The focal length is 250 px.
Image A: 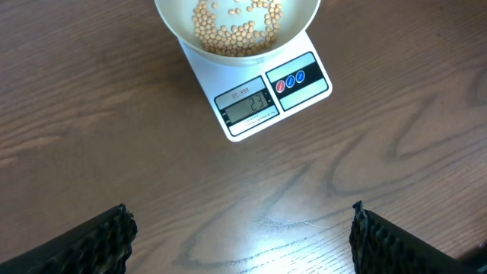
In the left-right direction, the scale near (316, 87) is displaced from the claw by 9cm right.
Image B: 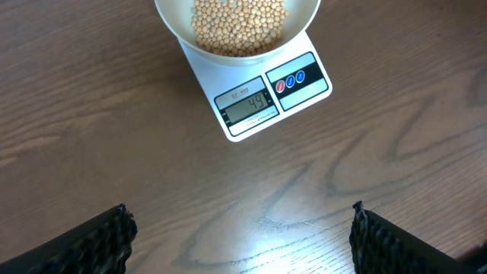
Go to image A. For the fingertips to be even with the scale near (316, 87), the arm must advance 24cm.
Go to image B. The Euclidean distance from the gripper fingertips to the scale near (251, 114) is 23cm.
